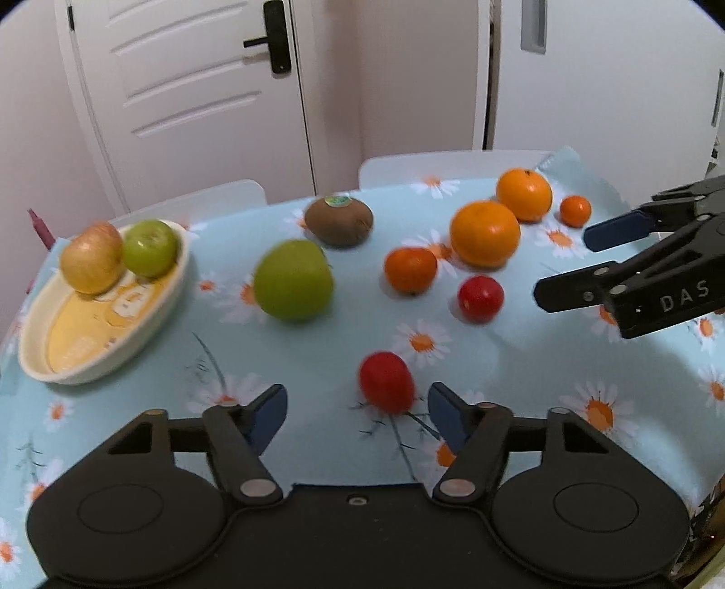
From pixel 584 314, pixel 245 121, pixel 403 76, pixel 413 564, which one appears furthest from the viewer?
pixel 245 121

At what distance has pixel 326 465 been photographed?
16.4 cm

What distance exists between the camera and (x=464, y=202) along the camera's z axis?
13.19 inches

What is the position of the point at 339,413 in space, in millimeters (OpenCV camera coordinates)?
(-10, 56, 184)

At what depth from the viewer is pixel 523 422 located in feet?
0.291

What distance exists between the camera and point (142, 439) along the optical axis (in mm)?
79

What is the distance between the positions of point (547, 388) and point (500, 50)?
42.0 centimetres

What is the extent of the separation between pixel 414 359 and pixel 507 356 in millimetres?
61

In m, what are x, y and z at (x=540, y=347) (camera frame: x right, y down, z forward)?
(0.123, 0.022, 0.204)

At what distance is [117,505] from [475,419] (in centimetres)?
10.1

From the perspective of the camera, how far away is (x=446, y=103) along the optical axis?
0.452 m

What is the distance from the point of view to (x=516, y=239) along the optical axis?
9.53 inches

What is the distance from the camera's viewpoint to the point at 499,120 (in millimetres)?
391

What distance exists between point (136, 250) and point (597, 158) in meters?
0.703

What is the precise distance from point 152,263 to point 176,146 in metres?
1.026

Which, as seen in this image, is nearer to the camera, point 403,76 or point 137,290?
point 137,290

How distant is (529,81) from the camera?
1.140 ft

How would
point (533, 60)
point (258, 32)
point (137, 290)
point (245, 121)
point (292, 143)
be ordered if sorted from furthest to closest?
point (292, 143), point (245, 121), point (258, 32), point (533, 60), point (137, 290)

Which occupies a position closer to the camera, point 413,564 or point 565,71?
point 413,564

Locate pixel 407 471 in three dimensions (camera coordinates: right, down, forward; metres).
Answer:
(0.025, 0.080, 0.158)

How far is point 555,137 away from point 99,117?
136.1 centimetres

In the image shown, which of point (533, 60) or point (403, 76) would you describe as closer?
point (533, 60)

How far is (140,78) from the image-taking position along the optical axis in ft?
2.471
